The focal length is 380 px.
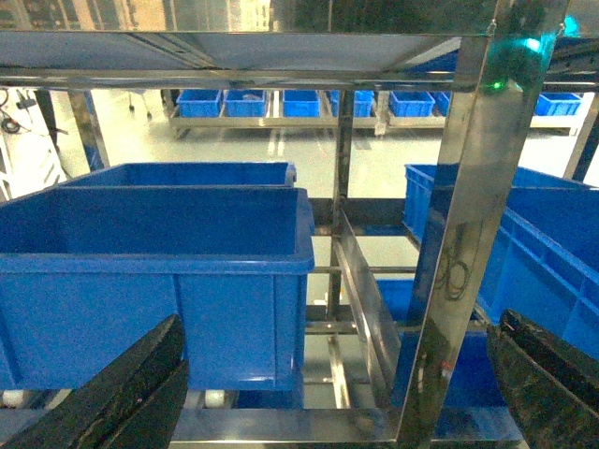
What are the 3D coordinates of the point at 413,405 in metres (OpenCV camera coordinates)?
(0.100, 0.163, 0.359)

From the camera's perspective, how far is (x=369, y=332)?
60.7cm

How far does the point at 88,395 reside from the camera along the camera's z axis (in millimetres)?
70

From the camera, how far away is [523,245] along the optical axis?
461 mm

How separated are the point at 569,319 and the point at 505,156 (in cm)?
24.5

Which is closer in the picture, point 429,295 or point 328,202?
point 429,295

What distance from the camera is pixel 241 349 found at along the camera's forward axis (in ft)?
1.362

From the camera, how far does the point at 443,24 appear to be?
0.193 meters

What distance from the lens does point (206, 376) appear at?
432 mm

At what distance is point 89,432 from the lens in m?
0.063

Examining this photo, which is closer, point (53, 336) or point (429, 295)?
point (429, 295)

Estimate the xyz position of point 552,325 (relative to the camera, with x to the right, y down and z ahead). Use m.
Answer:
(0.266, 0.099, 0.410)

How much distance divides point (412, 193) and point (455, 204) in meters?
0.768

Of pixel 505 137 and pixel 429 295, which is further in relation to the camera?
pixel 429 295

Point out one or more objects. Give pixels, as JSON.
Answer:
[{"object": "shelf post", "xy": [468, 234]}, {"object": "crate", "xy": [159, 243]}]

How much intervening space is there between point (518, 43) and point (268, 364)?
36.9 centimetres

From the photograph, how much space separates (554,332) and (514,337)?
1.275 ft

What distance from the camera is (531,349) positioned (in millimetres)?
86
